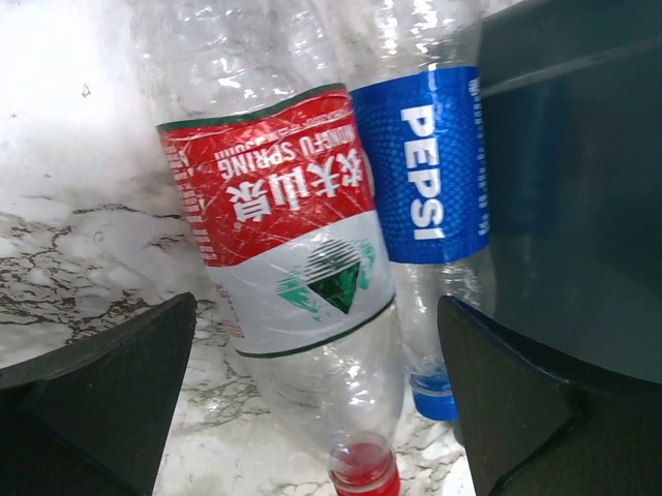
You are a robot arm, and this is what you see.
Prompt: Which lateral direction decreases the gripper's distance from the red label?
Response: left

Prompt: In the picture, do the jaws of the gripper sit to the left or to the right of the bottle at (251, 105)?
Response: right

